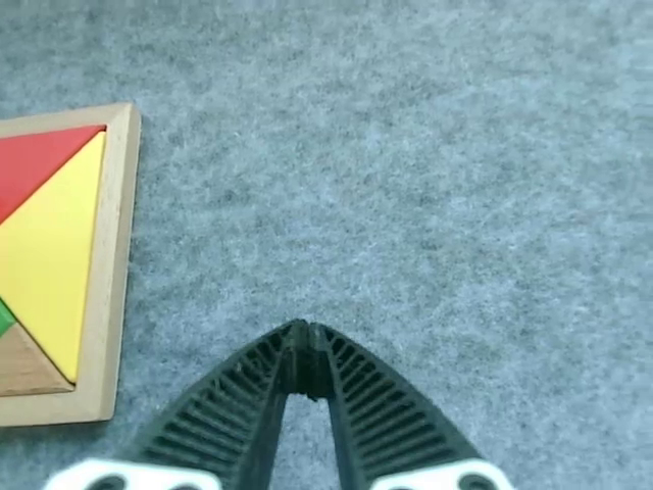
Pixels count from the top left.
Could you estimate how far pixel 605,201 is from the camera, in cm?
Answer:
15.5 centimeters
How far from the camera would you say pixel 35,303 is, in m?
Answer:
0.161 meters
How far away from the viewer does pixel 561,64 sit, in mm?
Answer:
174 millimeters
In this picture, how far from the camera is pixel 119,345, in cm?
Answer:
16.0 centimeters
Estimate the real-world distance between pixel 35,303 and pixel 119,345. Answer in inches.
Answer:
1.3 inches
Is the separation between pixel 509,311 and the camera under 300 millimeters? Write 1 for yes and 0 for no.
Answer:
1
